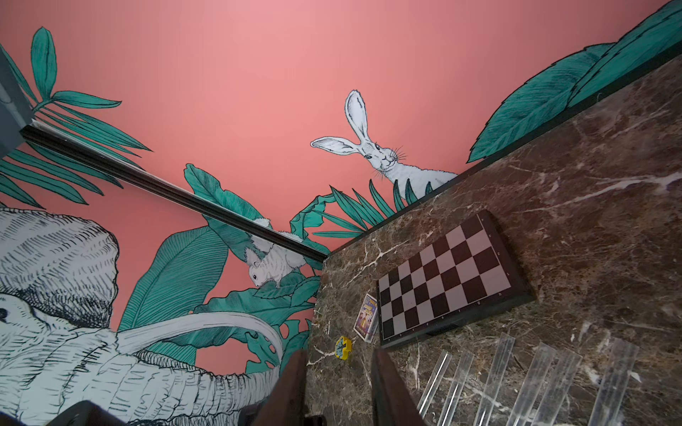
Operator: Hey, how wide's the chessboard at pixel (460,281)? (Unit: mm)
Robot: 142 millimeters
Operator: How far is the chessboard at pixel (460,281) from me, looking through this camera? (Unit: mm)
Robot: 385 millimeters
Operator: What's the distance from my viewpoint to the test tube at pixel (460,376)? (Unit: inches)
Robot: 14.0 inches
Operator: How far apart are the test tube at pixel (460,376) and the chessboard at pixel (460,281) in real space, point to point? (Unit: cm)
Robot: 12.9 centimeters
